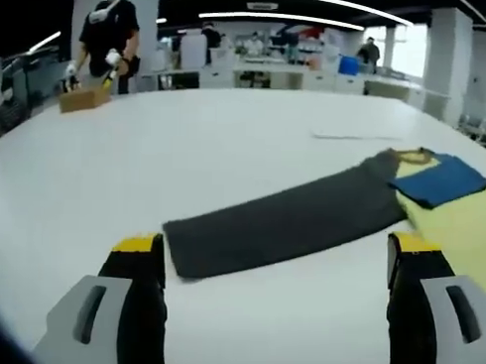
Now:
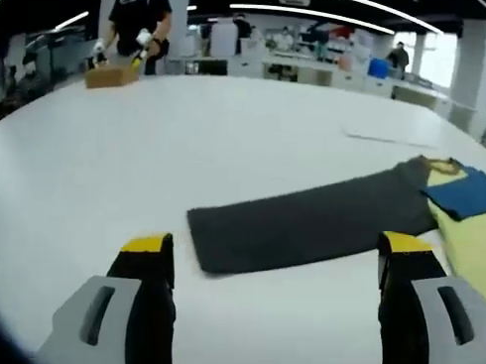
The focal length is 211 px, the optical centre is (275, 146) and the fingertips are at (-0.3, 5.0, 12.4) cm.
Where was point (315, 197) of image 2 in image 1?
[288, 199]
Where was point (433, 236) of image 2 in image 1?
[403, 227]
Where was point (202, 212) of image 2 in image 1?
[179, 224]
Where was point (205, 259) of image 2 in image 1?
[182, 266]
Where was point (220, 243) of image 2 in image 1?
[197, 250]
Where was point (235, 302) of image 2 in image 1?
[212, 302]
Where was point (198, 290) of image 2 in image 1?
[177, 294]
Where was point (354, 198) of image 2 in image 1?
[321, 197]
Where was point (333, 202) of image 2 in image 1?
[302, 203]
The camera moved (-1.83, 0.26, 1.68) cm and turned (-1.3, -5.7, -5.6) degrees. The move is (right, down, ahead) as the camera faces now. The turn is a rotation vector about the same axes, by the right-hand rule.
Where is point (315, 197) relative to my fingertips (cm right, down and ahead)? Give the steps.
Match in image 1: (288, 199)
Lens distortion: too large to triangulate
Estimated depth ≈ 26.3 cm
Right of the camera ≈ 5.3 cm
Down from the camera ≈ 6.6 cm
From the fingertips = (right, down, depth) - fingertips = (5.3, 6.6, 26.3) - (-0.3, 5.0, 12.4) = (5.6, 1.6, 13.9) cm
Is that point where the fingertips would close? no
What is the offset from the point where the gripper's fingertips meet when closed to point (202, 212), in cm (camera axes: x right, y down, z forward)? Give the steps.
Match in image 1: (179, 224)
Lens distortion: too large to triangulate
Estimated depth ≈ 21.8 cm
Right of the camera ≈ -8.1 cm
Down from the camera ≈ 7.4 cm
From the fingertips = (right, down, depth) - fingertips = (-8.1, 7.4, 21.8) - (-0.3, 5.0, 12.4) = (-7.8, 2.4, 9.4) cm
Is that point where the fingertips would close? no
